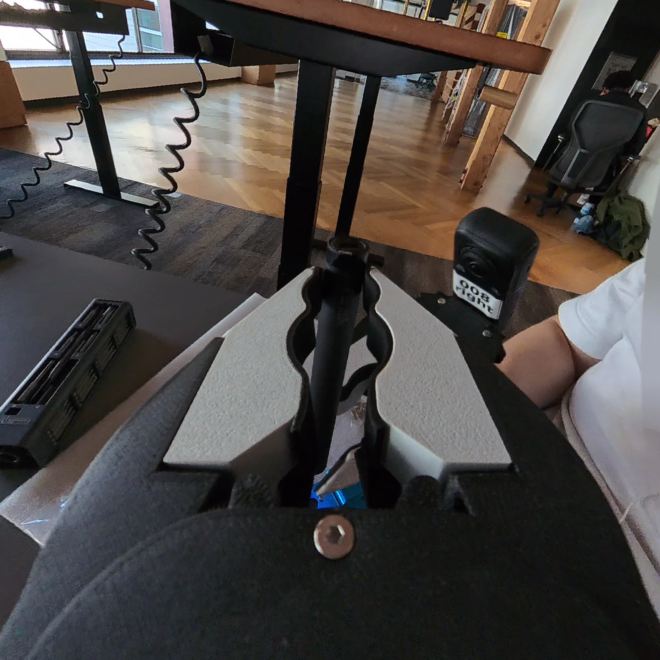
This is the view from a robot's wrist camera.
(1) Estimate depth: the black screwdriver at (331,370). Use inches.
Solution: about 6 inches
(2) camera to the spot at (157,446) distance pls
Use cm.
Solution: about 7 centimetres
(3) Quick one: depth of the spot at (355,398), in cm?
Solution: about 25 centimetres
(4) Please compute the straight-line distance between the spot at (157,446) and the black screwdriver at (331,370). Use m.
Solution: about 0.10 metres
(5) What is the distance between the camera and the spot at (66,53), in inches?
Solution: about 134 inches
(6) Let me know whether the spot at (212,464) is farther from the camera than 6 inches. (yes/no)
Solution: no
